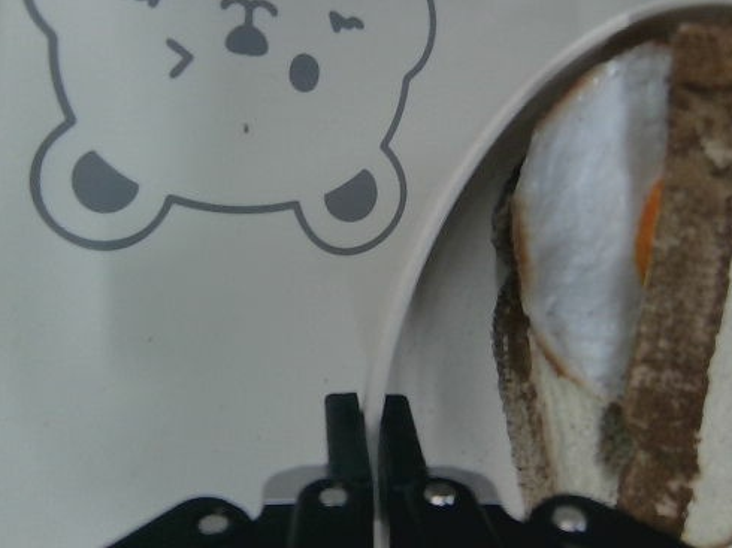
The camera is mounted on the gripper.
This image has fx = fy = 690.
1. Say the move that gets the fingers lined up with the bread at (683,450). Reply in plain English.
Lining the jaws up with the bread at (683,450) requires a translation of 3.2 in right and 0.4 in down.
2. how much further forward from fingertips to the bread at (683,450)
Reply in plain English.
Measured along the approach axis, the fingertips are short of the bread at (683,450) by 0.6 in.
